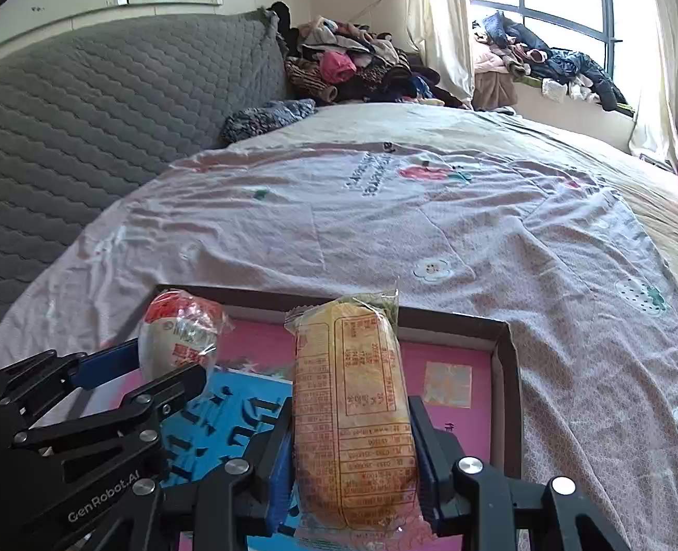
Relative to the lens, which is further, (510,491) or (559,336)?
(559,336)

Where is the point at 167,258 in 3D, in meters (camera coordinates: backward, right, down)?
(-0.357, -0.214, -0.027)

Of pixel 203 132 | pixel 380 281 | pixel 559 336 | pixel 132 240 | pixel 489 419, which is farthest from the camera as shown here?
pixel 203 132

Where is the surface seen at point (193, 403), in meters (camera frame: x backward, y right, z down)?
(-0.203, -0.109, 0.090)

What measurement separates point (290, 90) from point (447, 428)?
1592mm

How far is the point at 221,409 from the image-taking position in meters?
0.197

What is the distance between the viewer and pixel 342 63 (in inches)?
49.97

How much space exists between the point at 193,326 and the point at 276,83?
1.435 m

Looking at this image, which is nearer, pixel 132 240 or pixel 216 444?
pixel 216 444

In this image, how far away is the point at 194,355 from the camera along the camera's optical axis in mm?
162

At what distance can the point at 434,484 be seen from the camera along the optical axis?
6.3cm

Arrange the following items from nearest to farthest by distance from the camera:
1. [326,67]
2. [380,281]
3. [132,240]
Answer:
[380,281] → [132,240] → [326,67]

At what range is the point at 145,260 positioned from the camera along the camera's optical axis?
1.203 ft

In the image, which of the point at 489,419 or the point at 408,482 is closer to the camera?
the point at 408,482

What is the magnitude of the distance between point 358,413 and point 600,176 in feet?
2.489

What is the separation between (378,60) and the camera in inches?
55.25

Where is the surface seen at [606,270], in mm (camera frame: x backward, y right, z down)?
(-260, 292, -19)

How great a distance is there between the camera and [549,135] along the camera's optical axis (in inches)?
33.62

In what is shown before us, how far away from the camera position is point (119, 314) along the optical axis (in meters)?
0.294

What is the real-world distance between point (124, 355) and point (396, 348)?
0.163 meters

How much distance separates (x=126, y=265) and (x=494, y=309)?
0.446m

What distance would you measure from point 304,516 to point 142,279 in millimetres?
353

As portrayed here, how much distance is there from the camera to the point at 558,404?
16.6 cm
